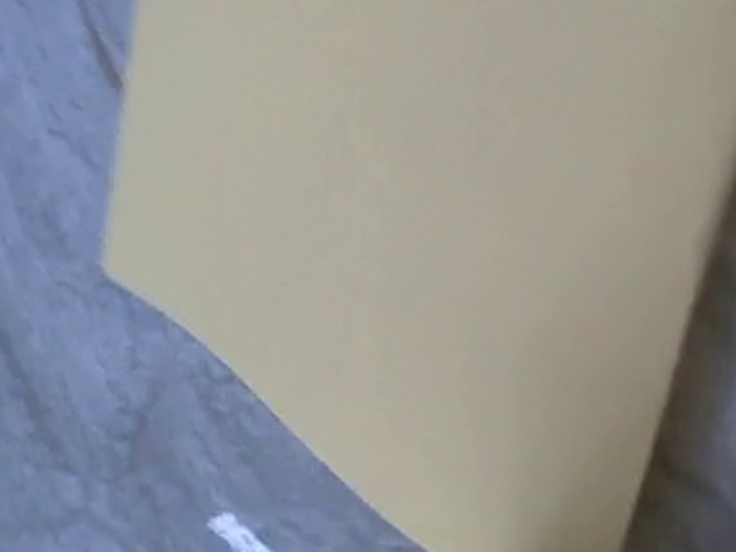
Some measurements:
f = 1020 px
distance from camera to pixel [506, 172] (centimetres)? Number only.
9.0
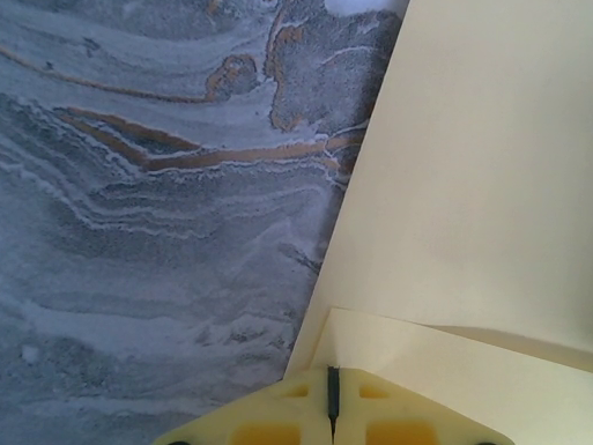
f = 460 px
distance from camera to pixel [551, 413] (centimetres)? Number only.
11.1
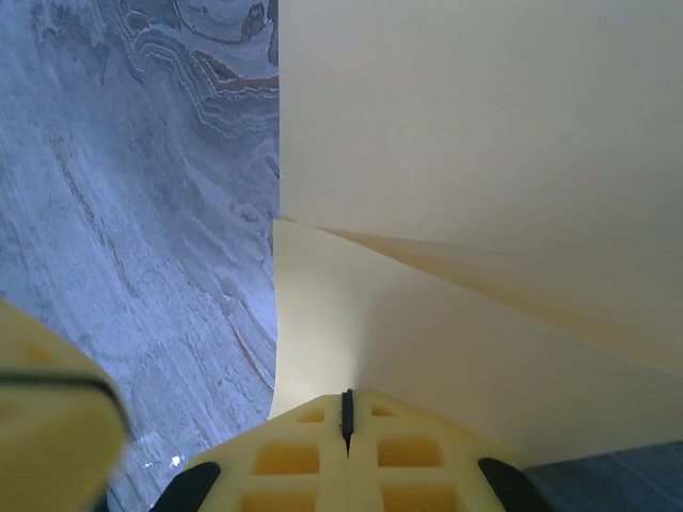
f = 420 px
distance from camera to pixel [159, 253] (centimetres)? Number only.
15.8
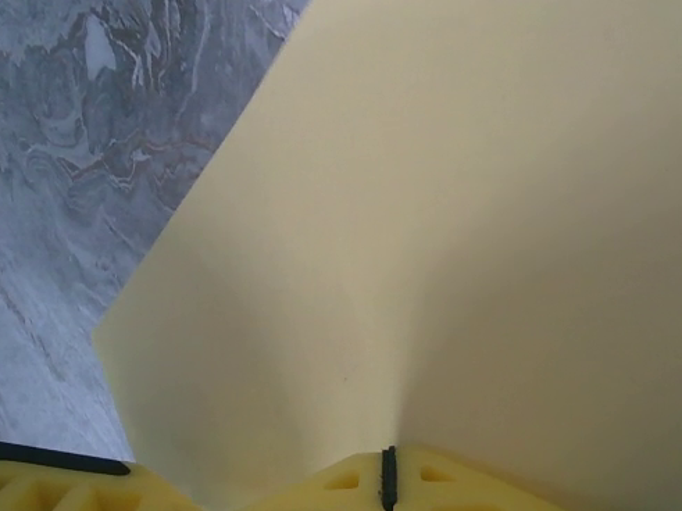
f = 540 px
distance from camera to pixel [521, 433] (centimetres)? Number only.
7.7
